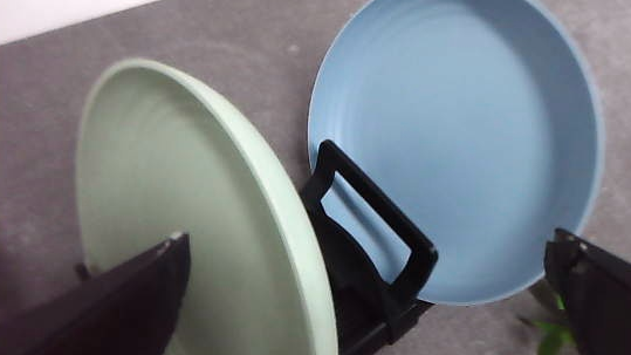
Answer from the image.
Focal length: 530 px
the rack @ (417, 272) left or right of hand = Right
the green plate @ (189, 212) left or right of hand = Left
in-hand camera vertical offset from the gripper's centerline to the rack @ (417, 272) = 114 mm down
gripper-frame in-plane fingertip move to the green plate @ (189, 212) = 84 mm left; 45 mm down
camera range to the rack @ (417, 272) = 319 mm
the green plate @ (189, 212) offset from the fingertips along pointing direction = 103 mm
